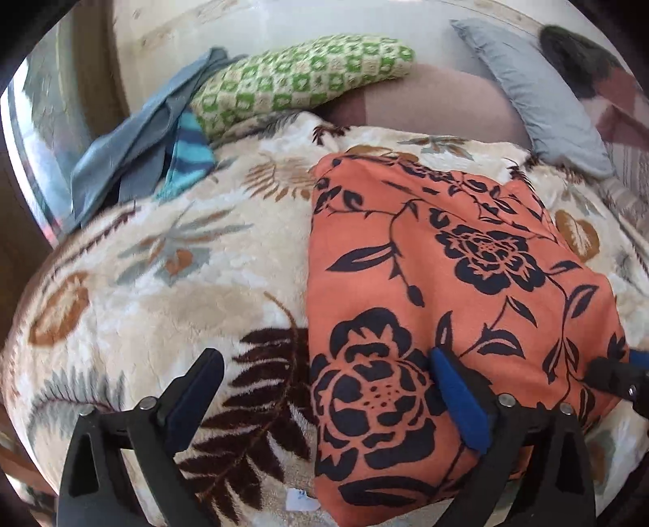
Estimate depth: the spot at pixel (203, 206). Give it in m.
Answer: approx. 0.281 m
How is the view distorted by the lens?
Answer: Wide-angle, fisheye-like distortion
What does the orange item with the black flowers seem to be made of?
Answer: It seems to be made of soft woven fabric.
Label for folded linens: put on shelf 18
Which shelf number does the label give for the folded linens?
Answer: The label says they go on shelf 18.
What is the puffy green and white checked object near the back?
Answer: It looks like a pillow.
Check whether the leaf-patterned blanket @ (162, 284) lies at a greater depth than the green checked pillow @ (300, 81). Write 1 for yes and 0 for no.
Answer: 0
